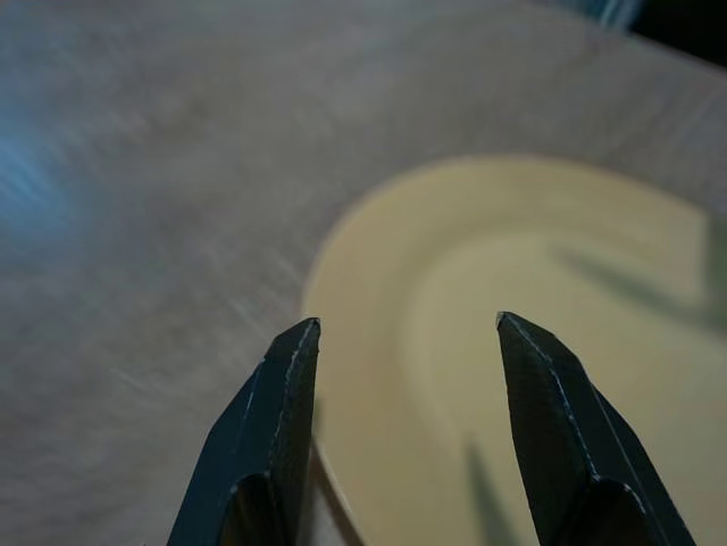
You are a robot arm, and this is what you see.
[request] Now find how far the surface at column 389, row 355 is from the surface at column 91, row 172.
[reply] They're about 6.7 inches apart.
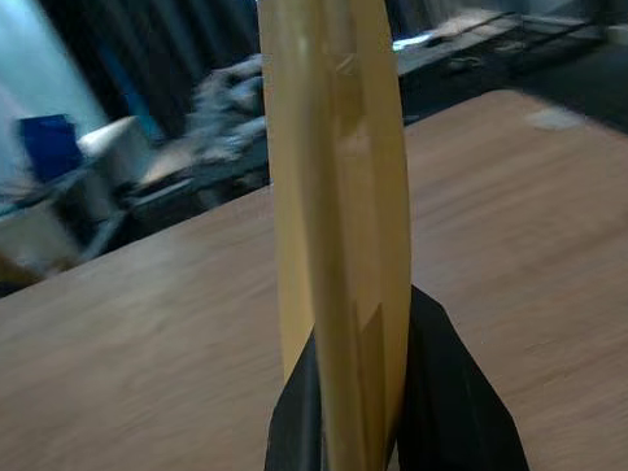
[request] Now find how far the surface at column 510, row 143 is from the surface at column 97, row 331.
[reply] They're about 13.9 inches apart.
